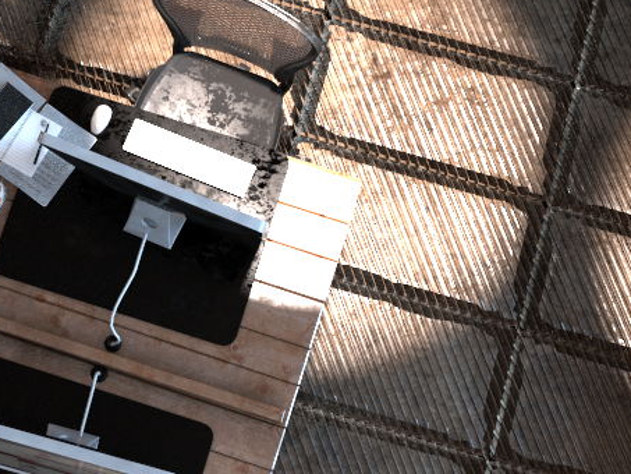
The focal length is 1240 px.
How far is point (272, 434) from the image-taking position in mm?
3994

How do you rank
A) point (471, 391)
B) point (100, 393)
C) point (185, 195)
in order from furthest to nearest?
point (471, 391)
point (100, 393)
point (185, 195)

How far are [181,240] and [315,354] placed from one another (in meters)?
0.96

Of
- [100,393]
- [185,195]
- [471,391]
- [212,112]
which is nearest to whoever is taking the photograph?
[185,195]

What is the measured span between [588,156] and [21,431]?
270 centimetres

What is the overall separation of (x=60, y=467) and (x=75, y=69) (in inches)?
77.0

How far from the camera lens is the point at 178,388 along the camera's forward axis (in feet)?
12.8

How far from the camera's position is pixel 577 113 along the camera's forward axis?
5.13 metres

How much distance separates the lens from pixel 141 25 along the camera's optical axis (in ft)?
16.4

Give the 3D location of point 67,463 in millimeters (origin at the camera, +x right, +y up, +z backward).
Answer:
(-702, -644, -3455)

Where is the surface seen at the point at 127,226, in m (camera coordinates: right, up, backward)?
(-0.61, 0.03, -4.00)

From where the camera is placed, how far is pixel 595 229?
503cm

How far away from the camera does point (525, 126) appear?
200 inches

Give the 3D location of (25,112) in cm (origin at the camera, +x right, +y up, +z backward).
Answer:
(-98, 42, -410)

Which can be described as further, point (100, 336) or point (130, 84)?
point (130, 84)

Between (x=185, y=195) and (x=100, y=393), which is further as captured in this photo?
(x=100, y=393)

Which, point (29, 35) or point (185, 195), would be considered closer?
point (185, 195)

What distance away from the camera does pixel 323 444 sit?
4.74 metres

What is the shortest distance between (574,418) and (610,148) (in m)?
1.09

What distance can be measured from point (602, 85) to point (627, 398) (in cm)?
125

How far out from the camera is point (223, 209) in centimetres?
355

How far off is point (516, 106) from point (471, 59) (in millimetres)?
262

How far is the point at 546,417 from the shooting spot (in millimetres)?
4859
